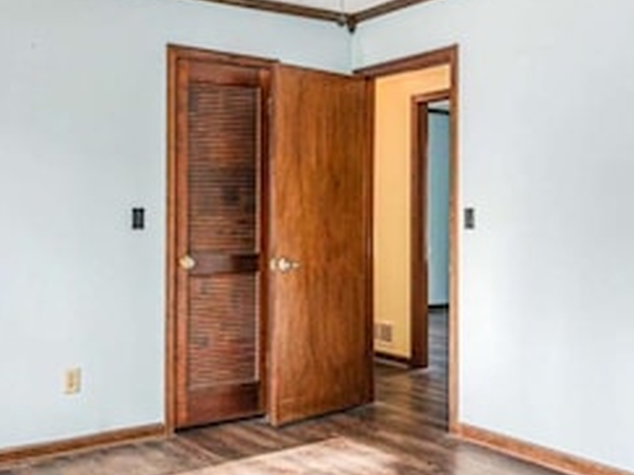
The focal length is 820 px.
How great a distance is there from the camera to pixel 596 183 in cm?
371

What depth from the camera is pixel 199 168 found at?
4.51 m

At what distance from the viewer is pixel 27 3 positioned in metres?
3.86

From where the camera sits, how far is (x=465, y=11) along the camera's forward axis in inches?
171

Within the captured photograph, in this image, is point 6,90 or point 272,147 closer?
point 6,90

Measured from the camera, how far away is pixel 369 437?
4380 mm

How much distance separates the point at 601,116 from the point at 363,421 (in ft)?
6.99

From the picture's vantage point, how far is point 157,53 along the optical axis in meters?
4.30

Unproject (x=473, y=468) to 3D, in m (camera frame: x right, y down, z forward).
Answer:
(0.72, 1.07, 3.86)

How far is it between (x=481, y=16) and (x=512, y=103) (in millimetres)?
513

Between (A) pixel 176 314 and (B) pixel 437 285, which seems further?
(B) pixel 437 285

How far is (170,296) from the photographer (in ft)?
14.4

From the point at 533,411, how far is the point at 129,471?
6.36 feet

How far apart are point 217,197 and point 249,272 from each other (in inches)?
19.0

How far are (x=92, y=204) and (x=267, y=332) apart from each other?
1252mm

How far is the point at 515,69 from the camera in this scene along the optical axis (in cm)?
408

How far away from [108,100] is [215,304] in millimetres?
1278

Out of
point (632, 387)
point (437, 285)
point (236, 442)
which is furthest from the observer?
point (437, 285)

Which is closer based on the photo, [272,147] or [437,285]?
[272,147]

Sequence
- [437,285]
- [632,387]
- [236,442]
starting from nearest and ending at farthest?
[632,387], [236,442], [437,285]

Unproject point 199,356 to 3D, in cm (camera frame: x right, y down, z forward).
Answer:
(-66, 66, 454)

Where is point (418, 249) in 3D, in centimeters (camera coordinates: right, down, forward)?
(74, 8, 608)

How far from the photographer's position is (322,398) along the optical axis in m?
4.81
